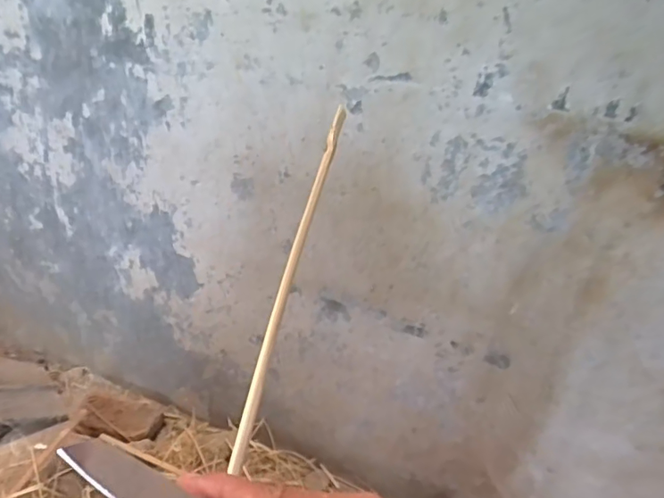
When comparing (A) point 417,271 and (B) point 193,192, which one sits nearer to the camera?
(A) point 417,271

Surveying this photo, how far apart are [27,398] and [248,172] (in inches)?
28.77

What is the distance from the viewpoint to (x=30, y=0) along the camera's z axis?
2.955 ft

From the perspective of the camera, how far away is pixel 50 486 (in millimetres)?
880

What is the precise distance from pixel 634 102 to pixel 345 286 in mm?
483

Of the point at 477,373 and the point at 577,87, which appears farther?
the point at 477,373

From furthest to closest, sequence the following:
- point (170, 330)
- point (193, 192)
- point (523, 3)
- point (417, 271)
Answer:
point (170, 330)
point (193, 192)
point (417, 271)
point (523, 3)

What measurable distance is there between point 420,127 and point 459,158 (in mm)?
70

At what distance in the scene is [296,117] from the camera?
2.653 feet

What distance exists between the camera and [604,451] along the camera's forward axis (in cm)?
81.8

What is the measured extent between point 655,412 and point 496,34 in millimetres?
577

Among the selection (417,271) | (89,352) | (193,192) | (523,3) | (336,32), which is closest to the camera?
(523,3)

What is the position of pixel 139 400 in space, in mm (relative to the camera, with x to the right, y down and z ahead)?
(-421, 330, 1104)

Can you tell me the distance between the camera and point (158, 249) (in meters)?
1.003

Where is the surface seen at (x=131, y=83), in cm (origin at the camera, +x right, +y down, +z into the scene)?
(-35.3, -29.1, 88.8)

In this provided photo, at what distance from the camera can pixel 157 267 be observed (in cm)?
102.2

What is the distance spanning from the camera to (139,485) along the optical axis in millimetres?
918

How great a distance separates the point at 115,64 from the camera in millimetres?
886

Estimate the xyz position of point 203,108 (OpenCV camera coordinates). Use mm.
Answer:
(-217, -237, 858)

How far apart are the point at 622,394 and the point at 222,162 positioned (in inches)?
28.18

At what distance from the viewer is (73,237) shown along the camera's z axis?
1079mm

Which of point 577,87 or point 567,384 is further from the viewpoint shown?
point 567,384

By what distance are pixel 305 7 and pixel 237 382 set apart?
0.731 m
